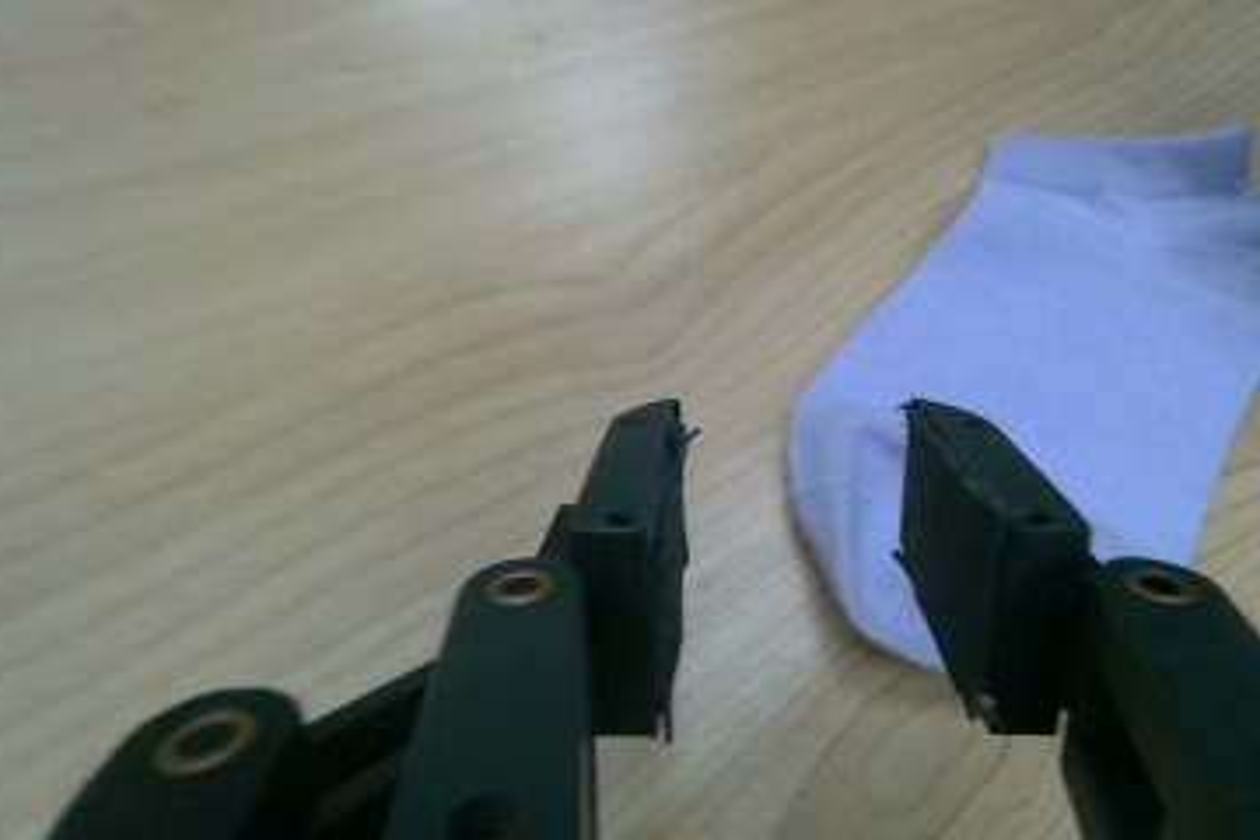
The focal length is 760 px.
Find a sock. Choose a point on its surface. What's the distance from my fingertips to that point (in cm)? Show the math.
Where the fingertips would meet: pixel (782, 470), depth ~ 11.4 cm
Sock: pixel (1100, 306), depth ~ 18.8 cm
Ahead = object depth - fingertip depth = 18.8 - 11.4 = 7.4 cm
Right of the fingertips ~ 8.5 cm
Down from the fingertips ~ -3.6 cm
Distance = sqrt(ahead**2 + right**2 + down**2) = sqrt(7.4**2 + 8.5**2 + (-3.6)**2) = 11.8 cm
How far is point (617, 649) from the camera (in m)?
0.076
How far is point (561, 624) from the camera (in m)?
0.065
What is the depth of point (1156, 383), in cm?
17.6
